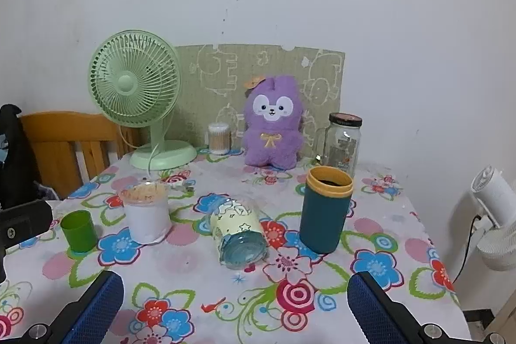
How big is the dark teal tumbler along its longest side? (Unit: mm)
119 millimetres

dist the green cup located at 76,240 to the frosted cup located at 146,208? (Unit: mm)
123 millimetres

